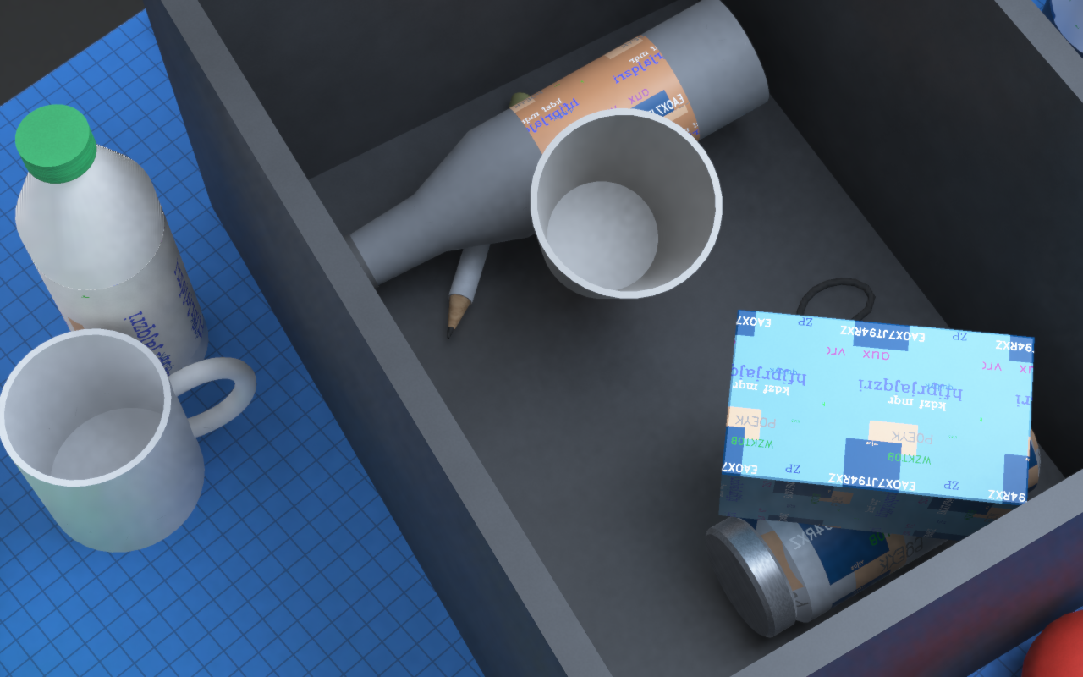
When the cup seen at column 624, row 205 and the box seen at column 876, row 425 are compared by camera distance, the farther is the cup.
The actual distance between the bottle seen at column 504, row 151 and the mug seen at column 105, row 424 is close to 235 mm.
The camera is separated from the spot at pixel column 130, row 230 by 760 mm.
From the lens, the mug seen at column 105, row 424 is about 867 mm away.
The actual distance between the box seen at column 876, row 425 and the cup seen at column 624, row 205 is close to 196 mm.
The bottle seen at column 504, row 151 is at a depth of 854 mm.
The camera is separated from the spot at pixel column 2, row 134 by 946 mm.
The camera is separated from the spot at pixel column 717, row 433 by 864 mm.
